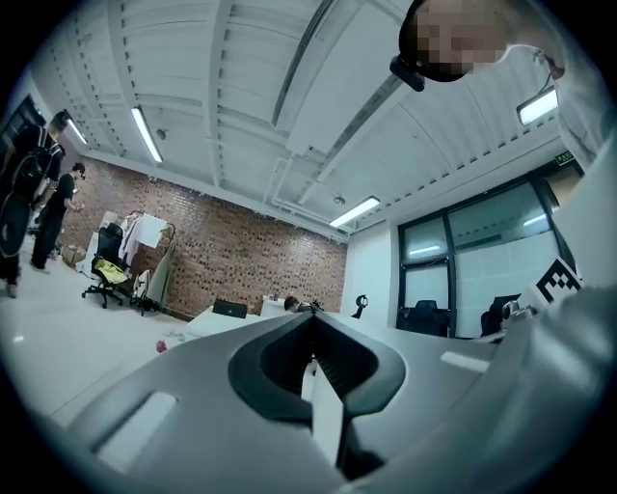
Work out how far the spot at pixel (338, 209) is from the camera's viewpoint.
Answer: About 3.08 m
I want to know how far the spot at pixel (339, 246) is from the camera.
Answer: About 3.62 m
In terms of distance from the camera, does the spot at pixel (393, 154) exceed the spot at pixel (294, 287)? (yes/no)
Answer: No
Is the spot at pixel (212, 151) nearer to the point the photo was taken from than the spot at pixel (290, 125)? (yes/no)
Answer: No
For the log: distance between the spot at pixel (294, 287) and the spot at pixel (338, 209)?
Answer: About 1.89 m
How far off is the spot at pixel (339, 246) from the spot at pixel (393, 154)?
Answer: About 2.40 m
